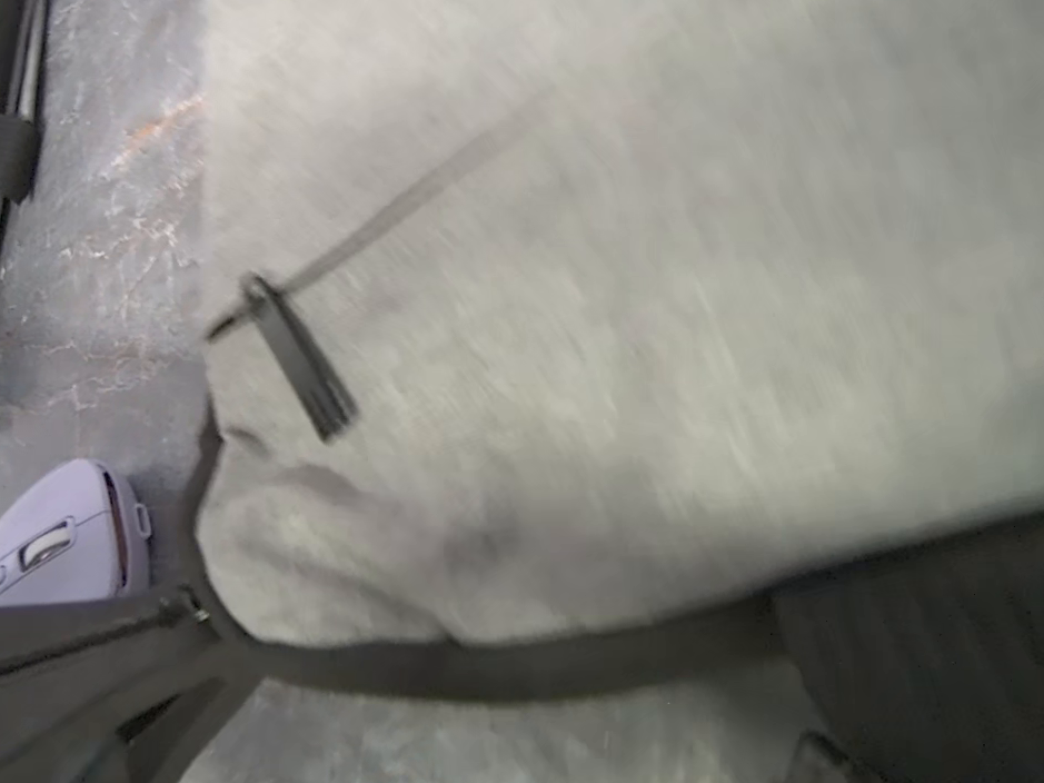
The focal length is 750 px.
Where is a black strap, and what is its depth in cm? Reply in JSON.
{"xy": [17, 136], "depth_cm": 35.8}
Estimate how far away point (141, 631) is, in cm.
14.2
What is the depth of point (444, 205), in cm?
13.0
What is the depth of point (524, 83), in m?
0.12
